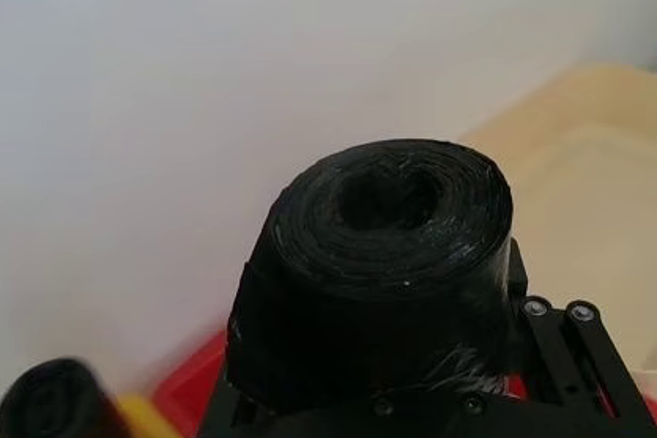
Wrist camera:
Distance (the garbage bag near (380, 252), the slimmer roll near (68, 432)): 184 millimeters
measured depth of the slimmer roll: 234 millimeters
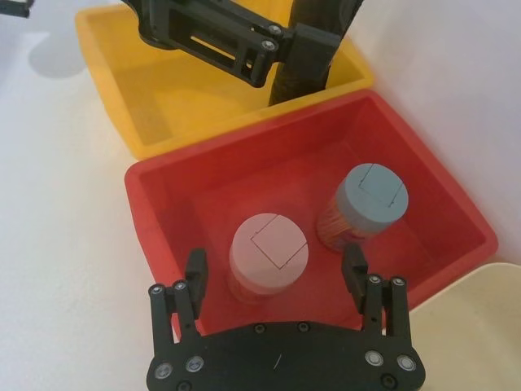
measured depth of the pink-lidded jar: 202 millimeters
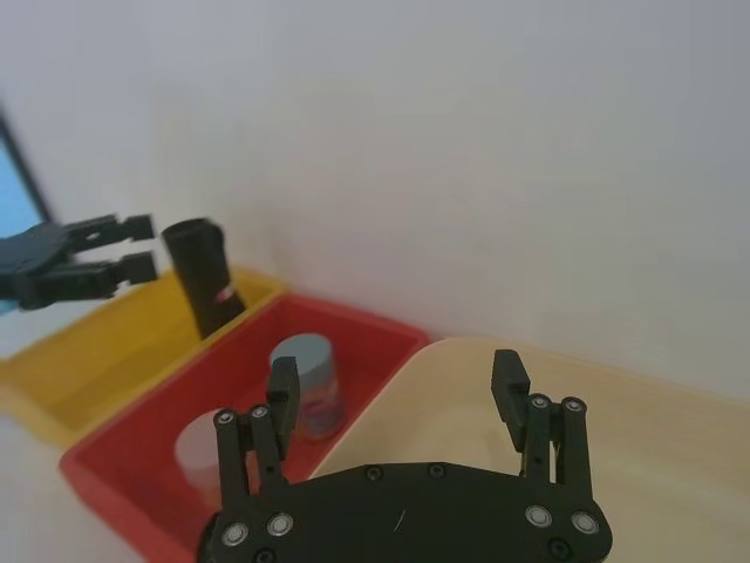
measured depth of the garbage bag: 425 millimeters
